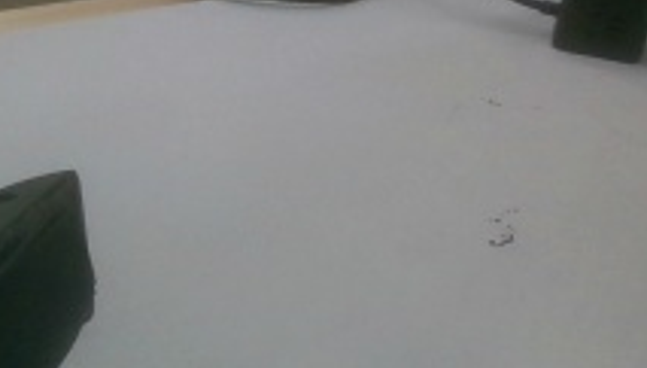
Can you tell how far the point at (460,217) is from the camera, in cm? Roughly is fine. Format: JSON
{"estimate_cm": 27}
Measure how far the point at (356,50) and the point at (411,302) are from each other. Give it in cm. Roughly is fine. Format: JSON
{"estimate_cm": 23}
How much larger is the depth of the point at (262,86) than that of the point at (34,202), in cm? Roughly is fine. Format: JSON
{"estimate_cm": 28}
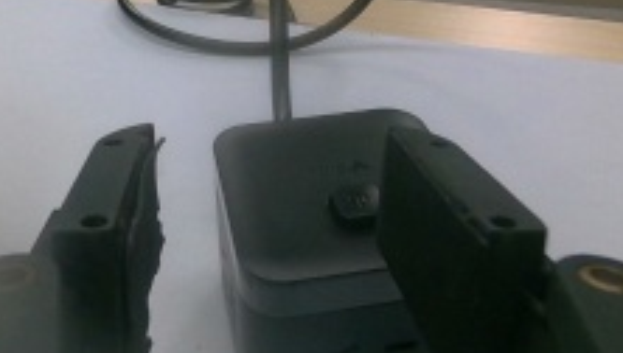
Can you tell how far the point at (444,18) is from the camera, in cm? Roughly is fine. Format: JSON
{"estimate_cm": 42}
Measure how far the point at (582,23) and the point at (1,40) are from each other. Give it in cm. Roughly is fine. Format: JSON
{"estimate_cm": 36}
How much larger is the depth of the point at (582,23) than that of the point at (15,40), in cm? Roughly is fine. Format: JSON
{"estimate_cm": 8}
